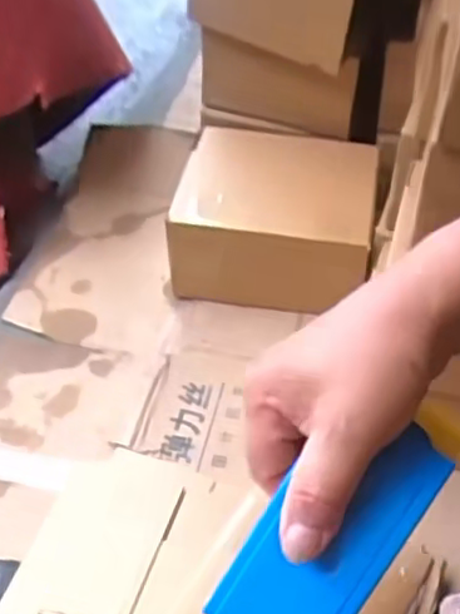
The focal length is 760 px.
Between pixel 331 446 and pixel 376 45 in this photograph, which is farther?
pixel 376 45

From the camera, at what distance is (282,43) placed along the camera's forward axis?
4.041 ft

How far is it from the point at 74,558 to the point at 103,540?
0.109 feet

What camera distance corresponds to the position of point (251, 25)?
1.225 meters

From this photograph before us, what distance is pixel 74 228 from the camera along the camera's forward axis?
1.261 metres

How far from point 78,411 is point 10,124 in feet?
1.829

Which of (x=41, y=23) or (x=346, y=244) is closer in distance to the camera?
(x=346, y=244)

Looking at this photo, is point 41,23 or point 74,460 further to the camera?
point 41,23

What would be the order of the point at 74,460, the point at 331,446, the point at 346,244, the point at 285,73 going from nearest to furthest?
the point at 331,446, the point at 74,460, the point at 346,244, the point at 285,73

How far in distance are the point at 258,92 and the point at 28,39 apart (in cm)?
39.5

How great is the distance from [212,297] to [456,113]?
560 mm

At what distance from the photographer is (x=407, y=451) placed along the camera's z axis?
0.319 metres

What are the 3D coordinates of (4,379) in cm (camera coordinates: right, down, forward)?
(-28.8, 9.6, 99.9)

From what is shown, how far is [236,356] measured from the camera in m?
1.028

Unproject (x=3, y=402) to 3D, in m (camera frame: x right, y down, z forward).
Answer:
(-0.281, 0.123, 0.963)

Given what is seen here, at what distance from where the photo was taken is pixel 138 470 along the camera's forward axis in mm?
856

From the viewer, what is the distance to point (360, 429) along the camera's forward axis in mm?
298

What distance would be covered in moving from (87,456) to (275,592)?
1.986 ft

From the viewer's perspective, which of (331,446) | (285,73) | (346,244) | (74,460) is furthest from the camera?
(285,73)

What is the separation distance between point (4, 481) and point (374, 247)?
557 millimetres

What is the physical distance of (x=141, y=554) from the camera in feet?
2.481

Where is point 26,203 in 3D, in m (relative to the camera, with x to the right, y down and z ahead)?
(-0.319, -0.158, 1.273)

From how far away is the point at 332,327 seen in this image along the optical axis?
0.316 metres
